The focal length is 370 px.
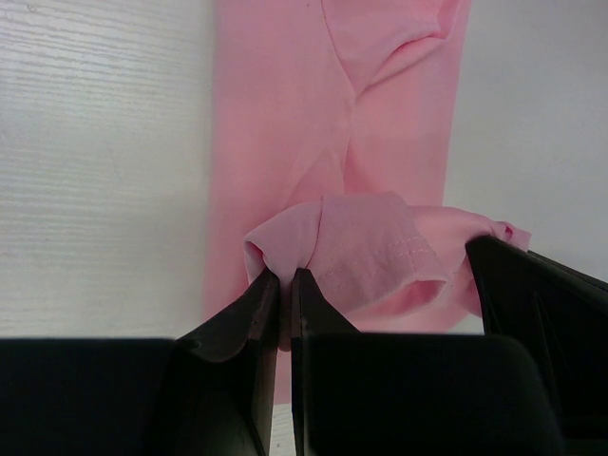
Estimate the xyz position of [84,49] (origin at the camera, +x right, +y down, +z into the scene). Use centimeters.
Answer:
(-10.6, -9.0, 18.0)

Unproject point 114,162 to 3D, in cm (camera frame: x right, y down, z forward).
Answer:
(-9.8, -3.8, 19.5)

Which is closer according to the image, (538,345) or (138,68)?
(538,345)

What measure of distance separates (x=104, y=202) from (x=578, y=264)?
1.364 feet

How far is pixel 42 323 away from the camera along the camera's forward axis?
0.647 feet

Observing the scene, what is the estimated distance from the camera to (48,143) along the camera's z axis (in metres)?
0.18

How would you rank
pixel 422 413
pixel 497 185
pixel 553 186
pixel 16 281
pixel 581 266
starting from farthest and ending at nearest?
pixel 581 266, pixel 553 186, pixel 497 185, pixel 16 281, pixel 422 413

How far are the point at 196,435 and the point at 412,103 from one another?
9.87 inches

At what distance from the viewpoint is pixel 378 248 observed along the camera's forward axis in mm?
152

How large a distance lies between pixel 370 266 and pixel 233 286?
11.0 cm

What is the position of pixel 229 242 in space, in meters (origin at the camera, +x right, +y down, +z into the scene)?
(-0.043, 0.005, 0.226)

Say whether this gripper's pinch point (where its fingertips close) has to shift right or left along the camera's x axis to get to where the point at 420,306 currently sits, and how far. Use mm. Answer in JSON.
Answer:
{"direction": "right", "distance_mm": 57}

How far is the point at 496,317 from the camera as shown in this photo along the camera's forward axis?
0.17m

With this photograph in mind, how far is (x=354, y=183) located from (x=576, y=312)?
0.471 ft

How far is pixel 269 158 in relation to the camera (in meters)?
0.22

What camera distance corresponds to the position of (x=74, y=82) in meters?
0.18

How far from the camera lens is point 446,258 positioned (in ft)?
0.62

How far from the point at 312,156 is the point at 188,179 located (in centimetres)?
7.3

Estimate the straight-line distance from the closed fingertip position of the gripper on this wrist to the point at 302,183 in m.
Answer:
0.09

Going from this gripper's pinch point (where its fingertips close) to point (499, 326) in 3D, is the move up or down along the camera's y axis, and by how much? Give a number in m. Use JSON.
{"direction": "down", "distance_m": 0.025}

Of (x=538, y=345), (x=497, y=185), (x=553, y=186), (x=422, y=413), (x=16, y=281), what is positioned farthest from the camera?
(x=553, y=186)

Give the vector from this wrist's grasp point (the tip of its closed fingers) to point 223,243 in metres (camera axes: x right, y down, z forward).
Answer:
(-0.041, -0.011, 0.075)

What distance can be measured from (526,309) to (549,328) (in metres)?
0.01

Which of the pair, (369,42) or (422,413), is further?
(369,42)

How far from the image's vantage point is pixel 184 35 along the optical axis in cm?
19.5

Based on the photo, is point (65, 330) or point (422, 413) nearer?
point (422, 413)

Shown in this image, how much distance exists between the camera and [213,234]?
222 millimetres
